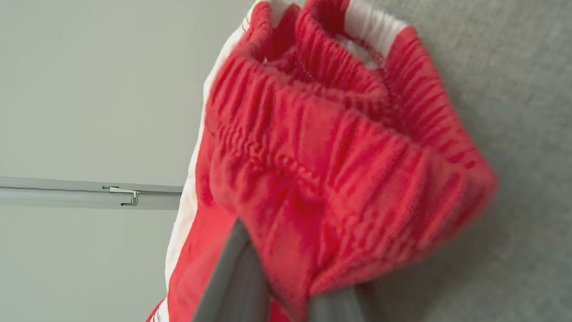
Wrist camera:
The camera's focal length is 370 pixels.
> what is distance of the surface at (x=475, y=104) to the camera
About 9.2 cm.
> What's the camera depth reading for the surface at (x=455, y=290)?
About 9.8 cm.
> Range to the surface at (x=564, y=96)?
About 7.7 cm.
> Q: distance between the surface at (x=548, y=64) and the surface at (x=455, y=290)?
About 6.0 cm.
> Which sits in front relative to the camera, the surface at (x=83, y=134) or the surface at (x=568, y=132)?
The surface at (x=568, y=132).
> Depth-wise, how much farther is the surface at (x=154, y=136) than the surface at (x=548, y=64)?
About 57.7 cm.
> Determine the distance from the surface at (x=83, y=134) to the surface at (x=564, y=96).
About 69.0 cm.
